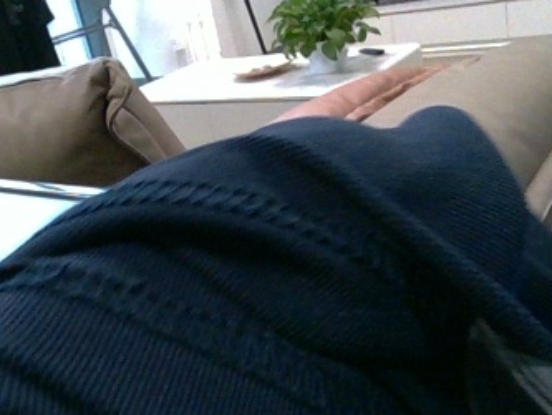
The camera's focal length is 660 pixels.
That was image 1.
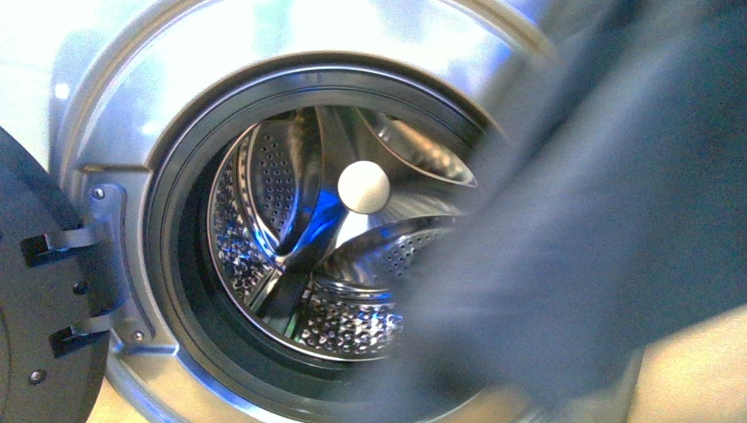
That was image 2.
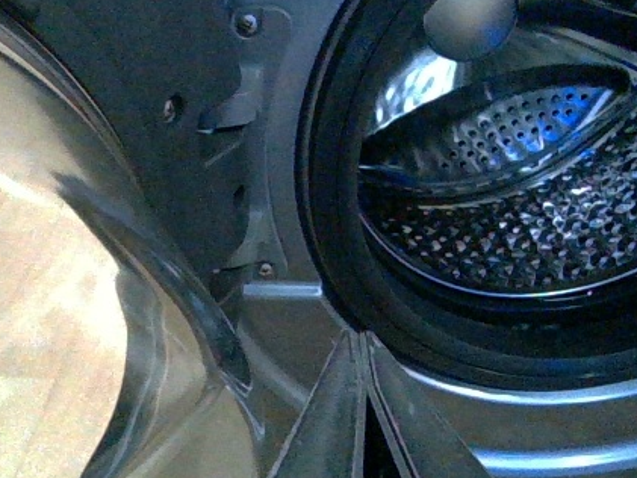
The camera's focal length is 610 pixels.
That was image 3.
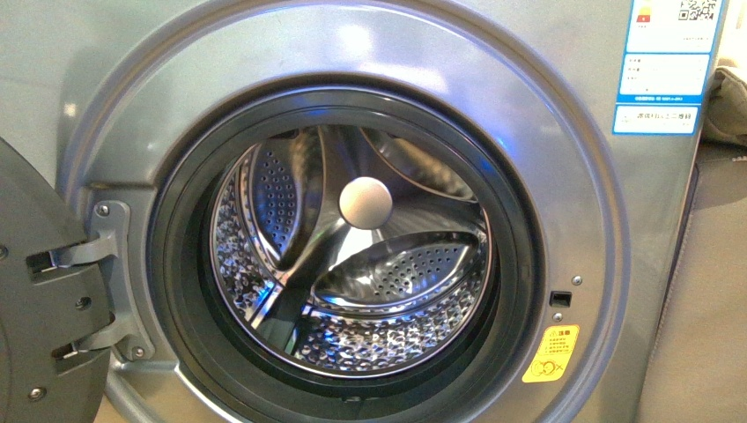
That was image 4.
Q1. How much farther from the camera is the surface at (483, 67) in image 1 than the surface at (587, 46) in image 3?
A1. 23.7 centimeters

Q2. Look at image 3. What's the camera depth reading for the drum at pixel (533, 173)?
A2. 81.0 centimeters

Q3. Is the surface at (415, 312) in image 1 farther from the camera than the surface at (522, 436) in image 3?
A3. no

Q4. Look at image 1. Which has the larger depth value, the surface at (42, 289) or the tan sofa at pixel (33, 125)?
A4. the tan sofa at pixel (33, 125)

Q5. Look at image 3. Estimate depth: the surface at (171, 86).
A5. 23.1 centimeters

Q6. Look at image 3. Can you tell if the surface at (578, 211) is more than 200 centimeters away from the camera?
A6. no

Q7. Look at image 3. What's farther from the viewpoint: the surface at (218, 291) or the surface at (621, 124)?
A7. the surface at (621, 124)

